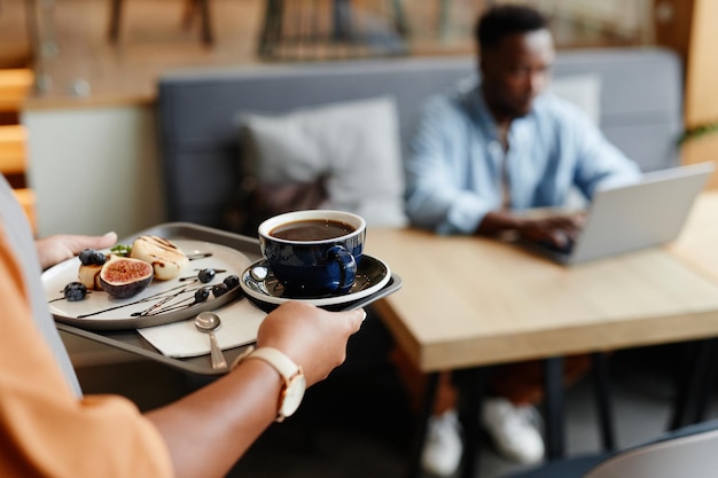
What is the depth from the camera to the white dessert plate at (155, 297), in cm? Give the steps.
Opposite edges: (47, 301), (252, 262)
Actual size across the view ≈ 20.2 cm
Size in the image = √((252 − 47)² + (301 − 262)²) = 209 px
Focal length ≈ 870 px
Depth = focal length × actual size / size in the image = 870 × 20.2 / 209 = 84.1 cm
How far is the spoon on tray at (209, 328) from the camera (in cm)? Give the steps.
Opposite edges: (206, 311), (215, 370)
Actual size across the view ≈ 5.4 cm
Size in the image = √((215 − 206)² + (370 − 311)²) = 60 px
Depth = focal length × actual size / size in the image = 870 × 5.4 / 60 = 78.3 cm
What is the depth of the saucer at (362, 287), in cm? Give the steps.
Opposite edges: (239, 285), (392, 277)
Actual size across the view ≈ 14.7 cm
Size in the image = √((392 − 239)² + (285 − 277)²) = 153 px
Depth = focal length × actual size / size in the image = 870 × 14.7 / 153 = 83.6 cm
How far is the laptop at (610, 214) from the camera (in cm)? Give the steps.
Opposite edges: (530, 245), (693, 204)
Actual size across the view ≈ 34.4 cm
Size in the image = √((693 − 530)² + (245 − 204)²) = 168 px
Depth = focal length × actual size / size in the image = 870 × 34.4 / 168 = 178.1 cm
